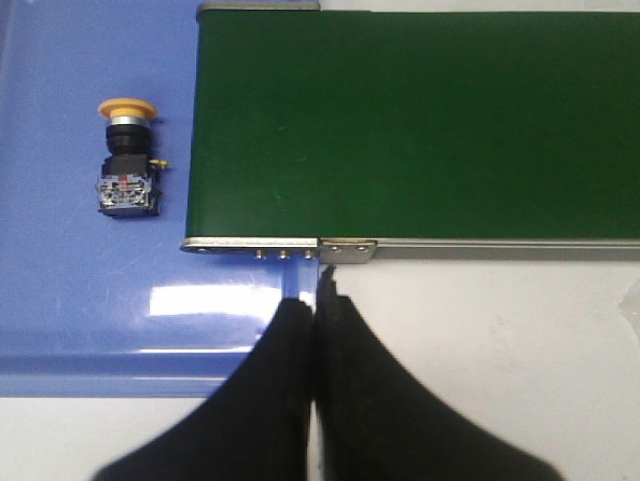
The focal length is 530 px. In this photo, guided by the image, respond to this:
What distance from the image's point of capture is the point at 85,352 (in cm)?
35.1

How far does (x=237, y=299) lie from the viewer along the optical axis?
359 mm

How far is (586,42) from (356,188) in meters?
0.175

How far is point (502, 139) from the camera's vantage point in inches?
12.50

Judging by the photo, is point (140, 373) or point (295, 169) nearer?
point (295, 169)

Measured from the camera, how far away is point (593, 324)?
1.170 ft

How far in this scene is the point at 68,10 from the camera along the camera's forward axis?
405mm

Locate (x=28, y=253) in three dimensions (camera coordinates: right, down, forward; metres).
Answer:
(-0.199, 0.009, 0.363)

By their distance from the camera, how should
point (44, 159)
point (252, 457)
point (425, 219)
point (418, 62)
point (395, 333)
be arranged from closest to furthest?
point (252, 457)
point (425, 219)
point (418, 62)
point (395, 333)
point (44, 159)

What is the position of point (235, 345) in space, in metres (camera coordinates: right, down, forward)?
(-0.056, 0.069, 0.354)

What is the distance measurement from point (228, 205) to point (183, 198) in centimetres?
7.9

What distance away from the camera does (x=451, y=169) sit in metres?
0.313

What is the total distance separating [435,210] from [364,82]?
0.092 m

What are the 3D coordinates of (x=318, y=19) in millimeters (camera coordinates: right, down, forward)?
(-1, -141, 332)

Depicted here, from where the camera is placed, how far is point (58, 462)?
33.8 centimetres

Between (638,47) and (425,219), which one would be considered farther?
(638,47)

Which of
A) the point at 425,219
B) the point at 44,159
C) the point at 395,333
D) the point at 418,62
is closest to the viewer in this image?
the point at 425,219

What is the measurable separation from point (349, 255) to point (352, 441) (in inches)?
10.29

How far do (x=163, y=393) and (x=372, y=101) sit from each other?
0.218 m

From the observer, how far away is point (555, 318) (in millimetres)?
357

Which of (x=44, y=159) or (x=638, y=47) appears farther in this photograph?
(x=44, y=159)

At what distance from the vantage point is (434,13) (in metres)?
0.335

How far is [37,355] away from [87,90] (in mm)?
192
